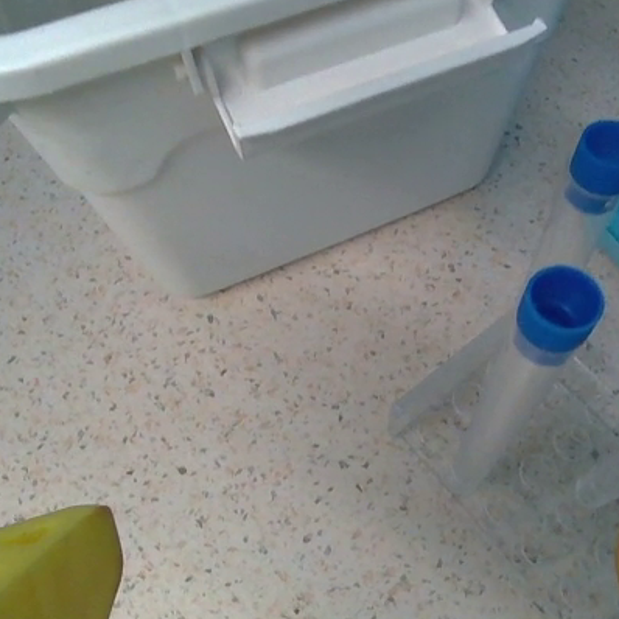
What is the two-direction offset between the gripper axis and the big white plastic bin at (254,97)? Left by 0.032 m, then up by 0.049 m
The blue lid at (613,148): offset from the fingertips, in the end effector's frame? Right by 0.056 m, then up by 0.044 m, then forward by 0.071 m
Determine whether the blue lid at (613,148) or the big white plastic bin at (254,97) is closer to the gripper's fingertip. The blue lid
